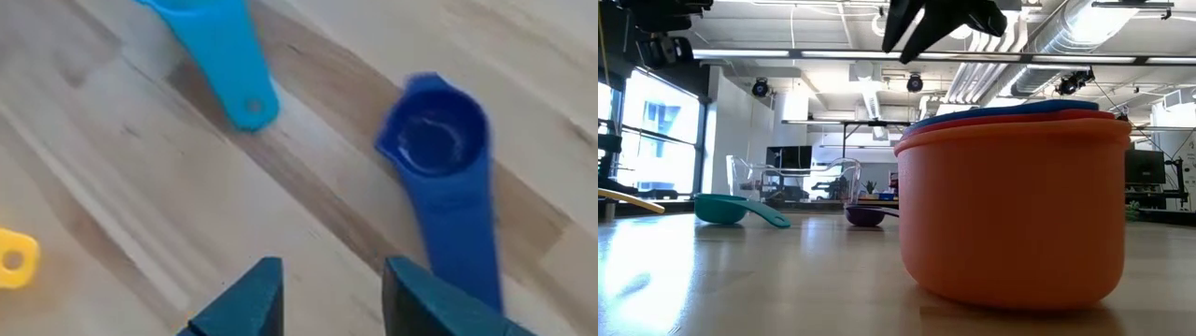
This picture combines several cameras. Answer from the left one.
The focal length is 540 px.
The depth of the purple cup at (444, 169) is 28.6 cm.
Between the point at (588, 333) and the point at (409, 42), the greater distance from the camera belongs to the point at (409, 42).
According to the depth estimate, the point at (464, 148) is 28.6 cm from the camera.
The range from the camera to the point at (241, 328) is 7.2 cm.
